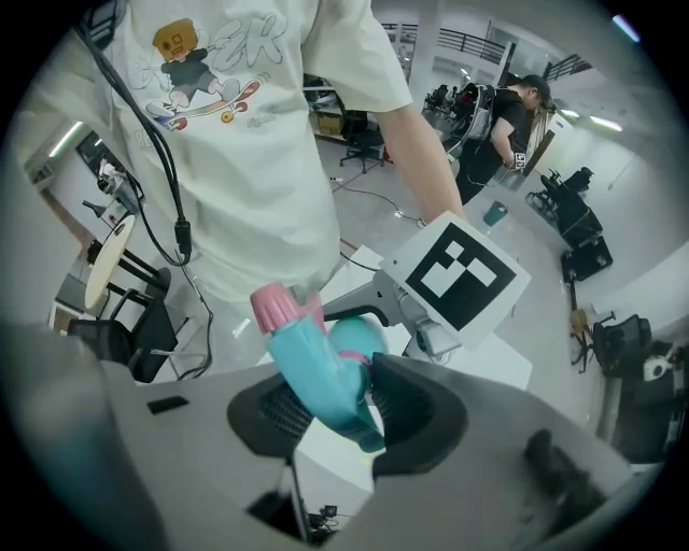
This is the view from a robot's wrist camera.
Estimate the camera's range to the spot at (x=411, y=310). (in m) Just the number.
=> 0.129
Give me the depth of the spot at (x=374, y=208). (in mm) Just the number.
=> 1743
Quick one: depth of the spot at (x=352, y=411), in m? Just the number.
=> 0.070
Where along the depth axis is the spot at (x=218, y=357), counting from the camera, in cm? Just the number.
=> 105.2
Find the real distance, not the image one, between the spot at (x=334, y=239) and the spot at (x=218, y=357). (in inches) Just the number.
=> 57.3
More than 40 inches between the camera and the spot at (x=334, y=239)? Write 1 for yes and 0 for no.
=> 0
